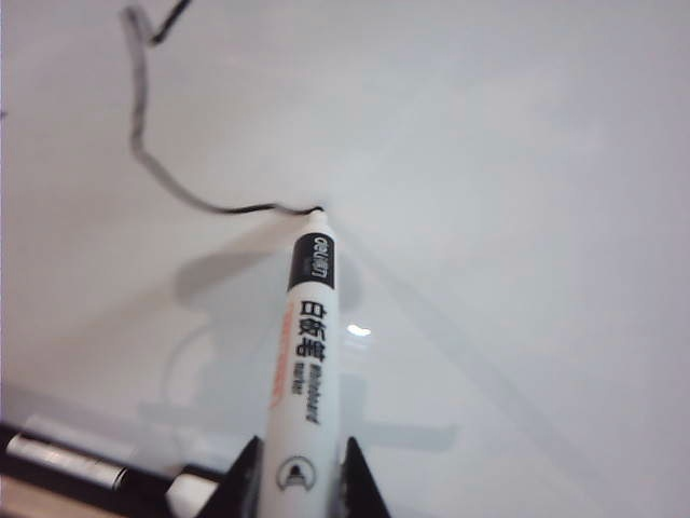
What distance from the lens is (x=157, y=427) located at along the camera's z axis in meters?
0.35

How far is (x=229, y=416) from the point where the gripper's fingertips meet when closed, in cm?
24.0

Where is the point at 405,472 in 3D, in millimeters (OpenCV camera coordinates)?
(34, 133, 304)

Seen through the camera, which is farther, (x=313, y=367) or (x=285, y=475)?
(x=313, y=367)

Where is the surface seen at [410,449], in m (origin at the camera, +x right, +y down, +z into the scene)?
(0.034, 0.112, 0.287)

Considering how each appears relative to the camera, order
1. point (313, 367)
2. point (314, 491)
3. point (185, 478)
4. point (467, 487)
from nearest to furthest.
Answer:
point (314, 491) → point (313, 367) → point (467, 487) → point (185, 478)

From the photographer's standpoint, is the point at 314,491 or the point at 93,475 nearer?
the point at 314,491

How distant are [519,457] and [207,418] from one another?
19.5 cm

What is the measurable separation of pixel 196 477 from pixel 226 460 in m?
0.04

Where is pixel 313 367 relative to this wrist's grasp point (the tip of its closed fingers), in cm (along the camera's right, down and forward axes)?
(0.0, -1.3, 1.4)

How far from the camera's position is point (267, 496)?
0.271 feet

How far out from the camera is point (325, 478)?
0.09 meters

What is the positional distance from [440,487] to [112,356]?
0.22 metres

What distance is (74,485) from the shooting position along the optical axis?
0.42 metres

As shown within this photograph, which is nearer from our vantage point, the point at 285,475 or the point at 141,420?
the point at 285,475

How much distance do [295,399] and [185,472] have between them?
33.4 cm

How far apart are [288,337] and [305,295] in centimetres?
1.5

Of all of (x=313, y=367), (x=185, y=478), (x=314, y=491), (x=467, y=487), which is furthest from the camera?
(x=185, y=478)

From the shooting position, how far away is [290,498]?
0.08 m

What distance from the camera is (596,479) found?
26.5 centimetres

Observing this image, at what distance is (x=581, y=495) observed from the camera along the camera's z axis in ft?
0.91

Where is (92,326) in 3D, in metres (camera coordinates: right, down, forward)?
(-0.163, 0.043, 0.309)

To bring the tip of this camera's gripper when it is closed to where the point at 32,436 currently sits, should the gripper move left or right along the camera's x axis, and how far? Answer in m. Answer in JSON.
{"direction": "left", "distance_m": 0.271}

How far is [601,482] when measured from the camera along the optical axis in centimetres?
26.6

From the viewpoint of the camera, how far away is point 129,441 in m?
0.38

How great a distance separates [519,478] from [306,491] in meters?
0.24
